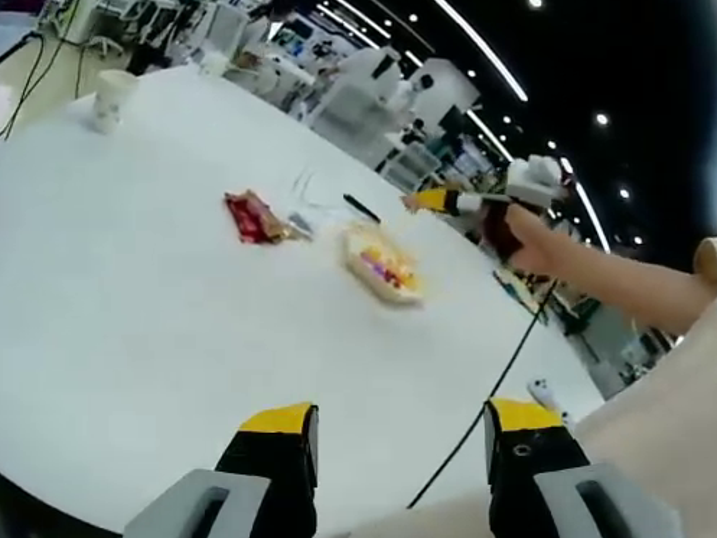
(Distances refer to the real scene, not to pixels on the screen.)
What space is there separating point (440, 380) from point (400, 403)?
122 mm

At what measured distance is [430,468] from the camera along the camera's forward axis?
0.304 m

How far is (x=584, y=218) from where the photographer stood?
4370 mm

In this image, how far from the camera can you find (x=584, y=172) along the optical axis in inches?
156.12

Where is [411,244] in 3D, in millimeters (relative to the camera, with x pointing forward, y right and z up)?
(844, 148, 68)

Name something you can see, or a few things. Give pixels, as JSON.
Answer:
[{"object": "black cable", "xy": [466, 436]}, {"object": "container", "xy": [383, 267]}]

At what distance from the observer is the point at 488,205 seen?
0.366m

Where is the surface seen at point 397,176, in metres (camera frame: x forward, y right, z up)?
(3.191, 0.409, 0.998)

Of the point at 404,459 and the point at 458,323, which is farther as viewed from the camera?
the point at 458,323

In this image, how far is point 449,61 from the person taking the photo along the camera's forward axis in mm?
4538

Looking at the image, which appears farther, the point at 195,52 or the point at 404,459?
the point at 195,52

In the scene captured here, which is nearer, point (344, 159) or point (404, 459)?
point (404, 459)

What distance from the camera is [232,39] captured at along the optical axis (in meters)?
1.451

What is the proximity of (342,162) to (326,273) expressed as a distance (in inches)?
25.46

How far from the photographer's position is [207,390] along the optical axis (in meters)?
0.226

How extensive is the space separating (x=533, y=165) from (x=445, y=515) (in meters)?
0.454

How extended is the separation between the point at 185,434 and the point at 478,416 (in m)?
0.436

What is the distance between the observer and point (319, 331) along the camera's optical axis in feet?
1.229
